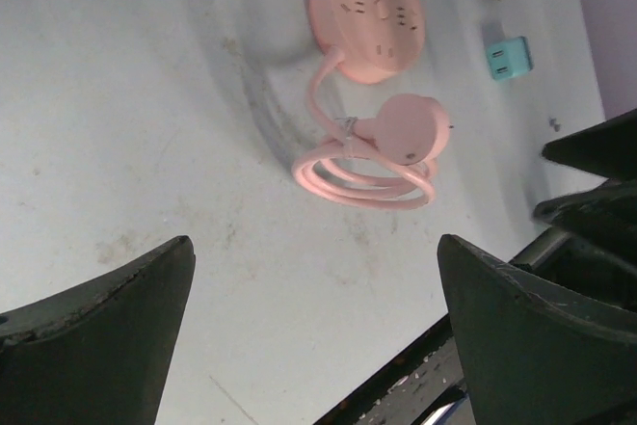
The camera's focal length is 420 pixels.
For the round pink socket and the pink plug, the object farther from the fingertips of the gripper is the round pink socket.
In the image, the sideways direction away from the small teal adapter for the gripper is left.
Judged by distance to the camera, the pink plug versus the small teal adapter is closer.
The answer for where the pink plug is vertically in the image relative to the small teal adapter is down.
